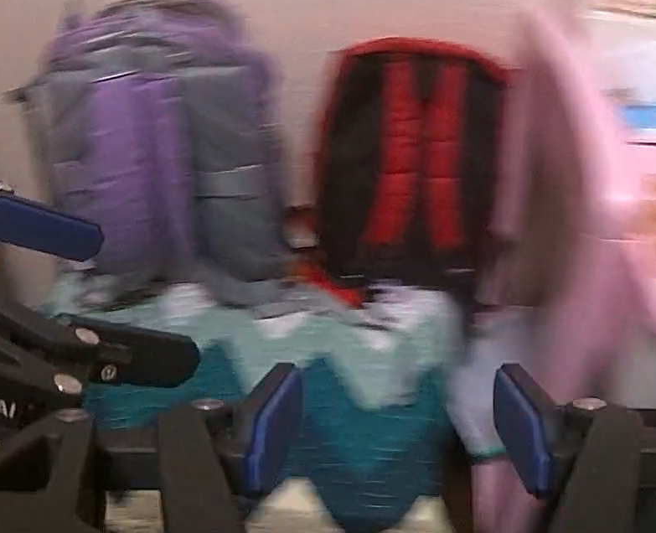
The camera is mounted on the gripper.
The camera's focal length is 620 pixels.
> Would you say the point at (618, 270) or the point at (419, 188) is farther from the camera?
Looking at the point at (618, 270) and the point at (419, 188), the one further back is the point at (419, 188).
> Please tell me the depth of the purple backpack at pixel (162, 131) as seen from the camera.
The purple backpack at pixel (162, 131) appears at a camera distance of 709 mm.
> Compare the depth of the point at (349, 261) and the point at (11, 473); which is closer to the camera?
Weighing the point at (349, 261) against the point at (11, 473) for camera distance, the nearer is the point at (11, 473).
> Is it the red-and-black backpack at pixel (421, 165) or the point at (364, 450) that's farther from the camera?
Between the red-and-black backpack at pixel (421, 165) and the point at (364, 450), the object deeper in the scene is the red-and-black backpack at pixel (421, 165).
> Depth ordering question: the point at (353, 498) in front of the point at (281, 389) relative to the camera? Reply YES or NO.
NO
